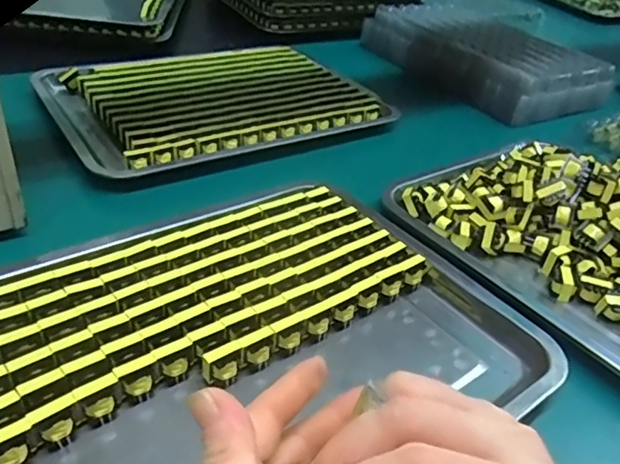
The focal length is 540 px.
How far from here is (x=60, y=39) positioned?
808 mm

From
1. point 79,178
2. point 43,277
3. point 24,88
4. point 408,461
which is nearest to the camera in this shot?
point 408,461

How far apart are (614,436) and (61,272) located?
38.6 centimetres

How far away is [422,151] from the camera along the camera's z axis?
0.703 m

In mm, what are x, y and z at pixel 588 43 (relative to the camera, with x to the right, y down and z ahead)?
(631, -429, 1229)

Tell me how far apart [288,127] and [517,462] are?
0.493 meters

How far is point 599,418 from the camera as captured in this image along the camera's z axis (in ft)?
1.164

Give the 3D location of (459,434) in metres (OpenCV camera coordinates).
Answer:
(0.052, 0.071, 0.189)

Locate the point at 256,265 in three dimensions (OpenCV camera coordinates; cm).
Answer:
(-4.1, 2.6, 41.8)

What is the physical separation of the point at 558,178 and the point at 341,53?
58.9 centimetres

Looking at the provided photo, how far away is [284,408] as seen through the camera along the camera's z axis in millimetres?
223

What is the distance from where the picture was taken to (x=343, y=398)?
24.7cm

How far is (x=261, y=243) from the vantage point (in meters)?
0.438

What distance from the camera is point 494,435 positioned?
19.0cm

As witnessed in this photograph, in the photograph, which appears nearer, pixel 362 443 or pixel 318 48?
pixel 362 443

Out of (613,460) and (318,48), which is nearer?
(613,460)

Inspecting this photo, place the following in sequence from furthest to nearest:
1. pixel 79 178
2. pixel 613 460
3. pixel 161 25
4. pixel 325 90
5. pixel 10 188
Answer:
pixel 161 25
pixel 325 90
pixel 79 178
pixel 10 188
pixel 613 460

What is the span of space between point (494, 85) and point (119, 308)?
598 mm

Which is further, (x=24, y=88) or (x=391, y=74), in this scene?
(x=391, y=74)

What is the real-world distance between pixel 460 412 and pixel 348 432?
0.041 metres

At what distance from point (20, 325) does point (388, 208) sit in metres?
0.317

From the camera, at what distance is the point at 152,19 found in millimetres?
814

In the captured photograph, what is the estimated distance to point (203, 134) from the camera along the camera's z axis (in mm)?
585
